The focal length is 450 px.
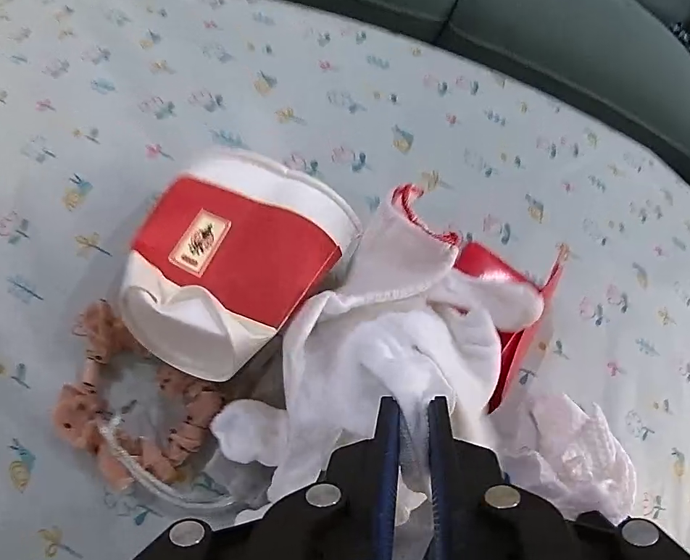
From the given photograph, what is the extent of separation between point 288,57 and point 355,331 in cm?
22.4

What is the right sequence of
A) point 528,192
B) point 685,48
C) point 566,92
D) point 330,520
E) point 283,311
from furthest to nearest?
point 685,48 → point 566,92 → point 528,192 → point 283,311 → point 330,520

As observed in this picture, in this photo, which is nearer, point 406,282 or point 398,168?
point 406,282

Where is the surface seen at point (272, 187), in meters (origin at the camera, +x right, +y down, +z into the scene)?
(-0.032, -0.040, 0.188)

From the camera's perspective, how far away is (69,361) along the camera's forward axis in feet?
0.56

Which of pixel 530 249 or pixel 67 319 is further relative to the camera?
pixel 530 249

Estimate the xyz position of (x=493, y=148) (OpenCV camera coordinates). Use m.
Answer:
(0.103, -0.094, 0.293)

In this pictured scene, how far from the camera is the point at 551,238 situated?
0.881ft

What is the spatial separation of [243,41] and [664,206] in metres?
0.38

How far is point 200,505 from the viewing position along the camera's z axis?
6.07 inches

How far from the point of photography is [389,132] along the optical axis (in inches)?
10.82

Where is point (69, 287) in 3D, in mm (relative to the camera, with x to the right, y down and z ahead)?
(-132, 3, 183)

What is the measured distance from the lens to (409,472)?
0.13 m

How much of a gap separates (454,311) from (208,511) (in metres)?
0.13

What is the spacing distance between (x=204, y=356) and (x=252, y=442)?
0.114ft

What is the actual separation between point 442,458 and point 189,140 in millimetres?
217

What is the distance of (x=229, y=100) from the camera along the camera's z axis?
257mm

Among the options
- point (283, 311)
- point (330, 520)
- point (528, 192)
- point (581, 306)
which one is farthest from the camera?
point (528, 192)

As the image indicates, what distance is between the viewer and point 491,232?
0.843ft

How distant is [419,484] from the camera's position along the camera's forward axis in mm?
129

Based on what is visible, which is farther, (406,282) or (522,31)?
(522,31)

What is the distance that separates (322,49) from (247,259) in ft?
0.69

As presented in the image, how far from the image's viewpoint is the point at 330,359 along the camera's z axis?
0.15m
